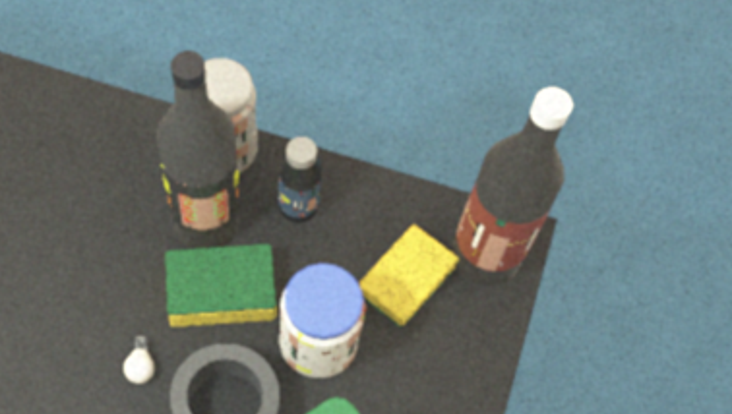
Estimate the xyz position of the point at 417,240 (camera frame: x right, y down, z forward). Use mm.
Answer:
(54, 37, 1154)

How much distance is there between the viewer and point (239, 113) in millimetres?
1096

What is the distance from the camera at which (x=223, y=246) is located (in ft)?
3.796

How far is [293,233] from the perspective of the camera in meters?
1.173

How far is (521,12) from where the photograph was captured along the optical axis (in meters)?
2.318

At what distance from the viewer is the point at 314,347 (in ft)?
3.325

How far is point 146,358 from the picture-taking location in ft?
3.491

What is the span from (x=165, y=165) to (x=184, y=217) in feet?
0.303

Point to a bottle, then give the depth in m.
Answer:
(299, 180), 1.099 m

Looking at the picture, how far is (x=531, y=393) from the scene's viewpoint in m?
1.928

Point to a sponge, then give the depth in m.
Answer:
(219, 285), 1.097 m

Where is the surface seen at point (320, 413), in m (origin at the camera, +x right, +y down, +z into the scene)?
(-0.041, 0.185, 0.943)

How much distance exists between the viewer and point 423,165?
212.7 cm
